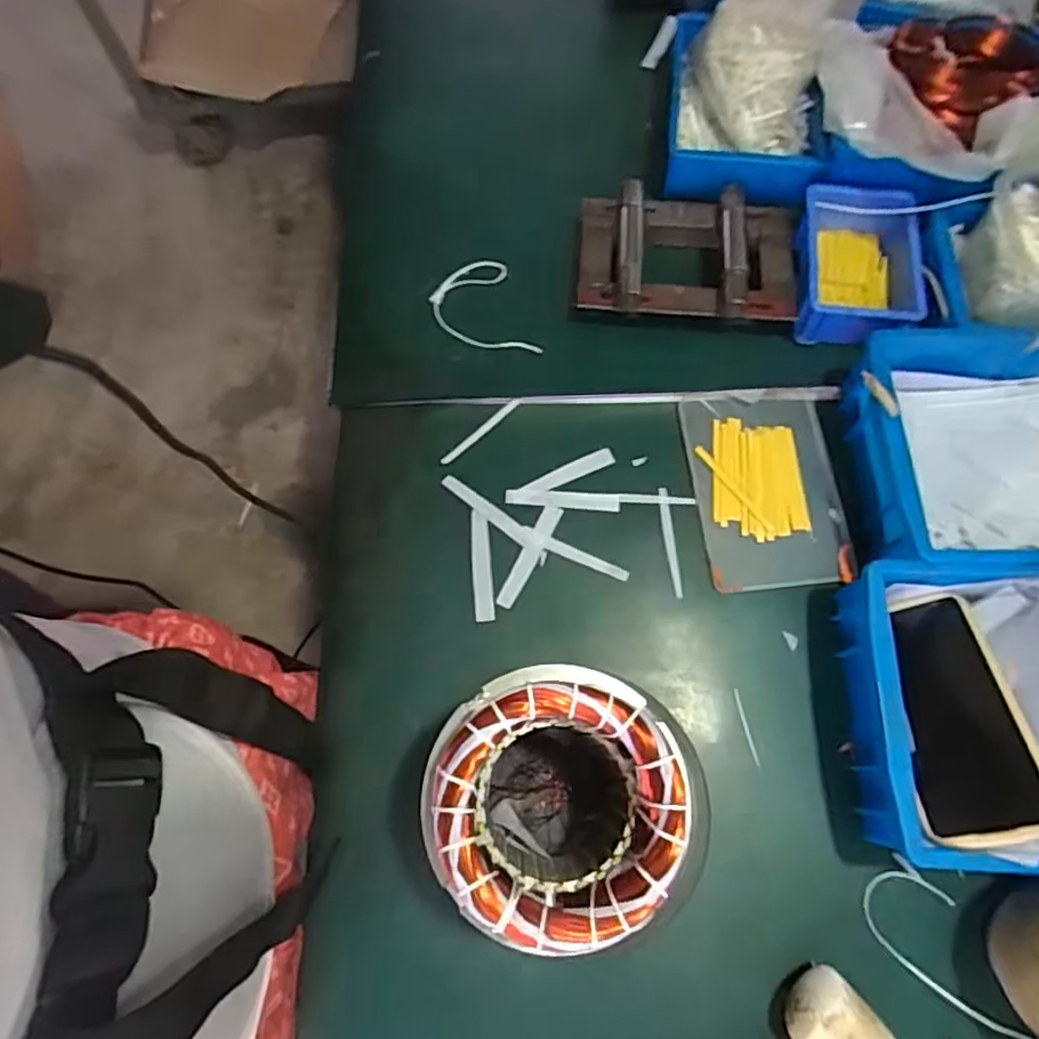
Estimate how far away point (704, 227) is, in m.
0.62
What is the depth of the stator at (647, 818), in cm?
43.8
